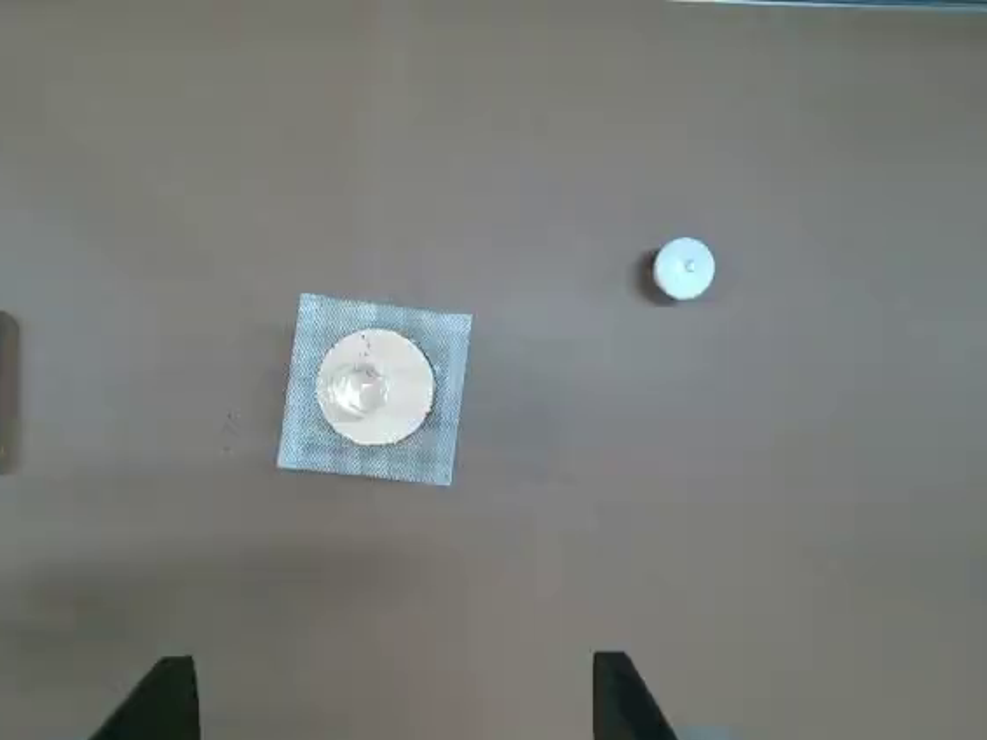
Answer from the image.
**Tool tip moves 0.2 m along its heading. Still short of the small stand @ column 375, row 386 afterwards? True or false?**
True

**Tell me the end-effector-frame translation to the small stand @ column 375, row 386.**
Left by 3.7 cm, up by 4.1 cm and forward by 33.2 cm

